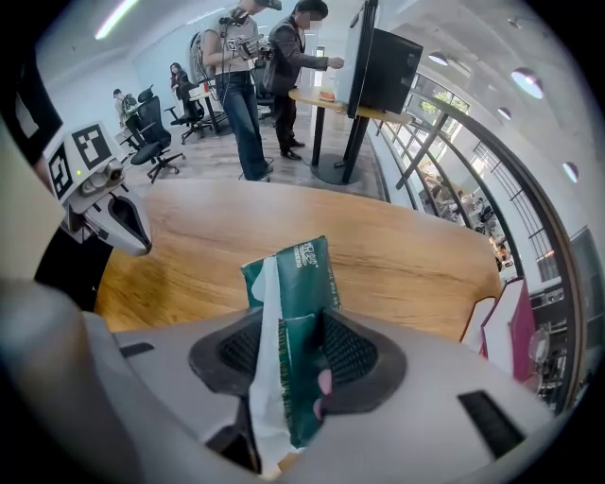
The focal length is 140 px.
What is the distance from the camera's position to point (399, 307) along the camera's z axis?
0.165 meters

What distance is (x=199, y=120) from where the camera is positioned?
190.8cm

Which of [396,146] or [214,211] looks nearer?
[214,211]

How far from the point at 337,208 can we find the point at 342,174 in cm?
134.3

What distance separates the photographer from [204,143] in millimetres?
1811

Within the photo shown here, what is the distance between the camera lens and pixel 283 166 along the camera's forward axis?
4.736 ft

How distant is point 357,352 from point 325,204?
21.8 centimetres

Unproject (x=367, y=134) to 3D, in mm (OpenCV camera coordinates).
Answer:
(1089, -1702, 1909)

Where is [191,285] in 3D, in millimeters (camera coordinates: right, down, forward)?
(-160, 70, 173)

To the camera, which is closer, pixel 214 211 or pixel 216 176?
pixel 214 211

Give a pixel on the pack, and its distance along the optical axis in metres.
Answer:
(305, 283), 0.098 metres

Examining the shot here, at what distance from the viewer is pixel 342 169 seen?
1412mm

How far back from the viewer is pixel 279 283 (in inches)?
3.82

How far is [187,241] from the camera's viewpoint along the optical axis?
206 mm

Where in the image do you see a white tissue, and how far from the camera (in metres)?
(265, 359), 0.083 metres

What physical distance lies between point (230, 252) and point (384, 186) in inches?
61.89

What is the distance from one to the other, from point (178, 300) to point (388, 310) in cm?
30.2

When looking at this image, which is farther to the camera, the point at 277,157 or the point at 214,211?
the point at 277,157

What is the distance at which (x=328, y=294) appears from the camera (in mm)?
102

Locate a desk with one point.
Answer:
[321, 99]
